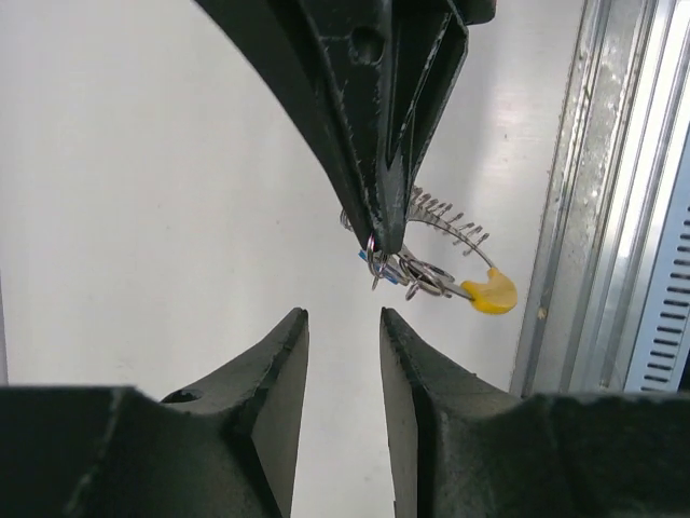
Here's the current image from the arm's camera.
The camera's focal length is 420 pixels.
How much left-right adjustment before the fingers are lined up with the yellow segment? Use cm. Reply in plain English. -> 6.9 centimeters right to line up with the yellow segment.
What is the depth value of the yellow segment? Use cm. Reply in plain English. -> Maybe 19.2 centimeters.
